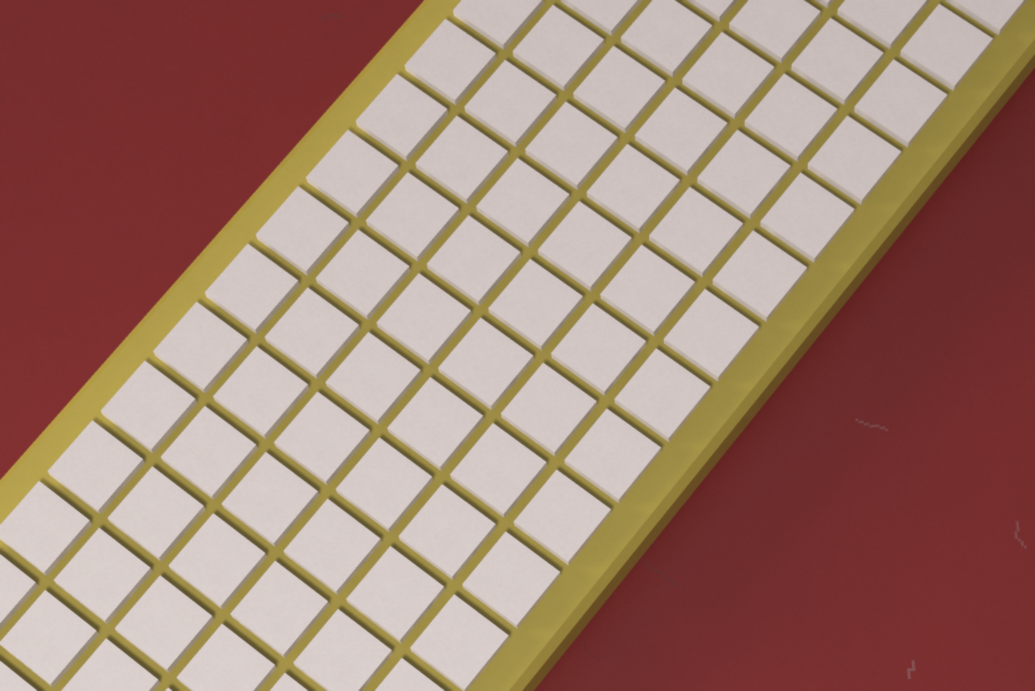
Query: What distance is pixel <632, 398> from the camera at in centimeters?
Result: 69.0
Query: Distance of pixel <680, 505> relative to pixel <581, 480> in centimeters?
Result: 2.5
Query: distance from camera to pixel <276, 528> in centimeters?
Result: 68.3
